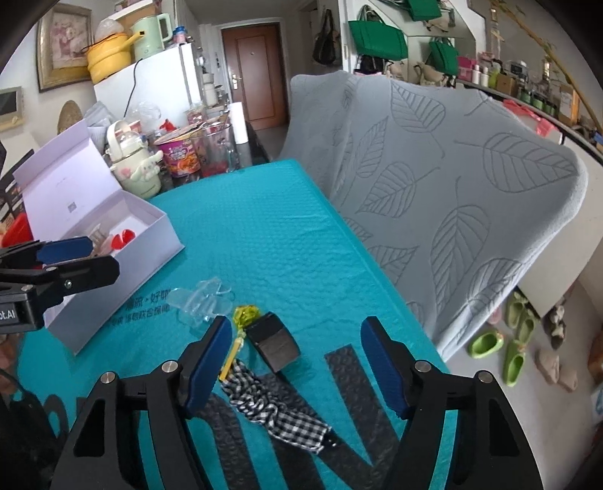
point x=218, y=103 observed depth - 147.1 cm.
Euclidean distance point x=249, y=84 to point x=454, y=241 - 395.1 cm.
d(point x=452, y=341, point x=218, y=103) - 199.0 cm.
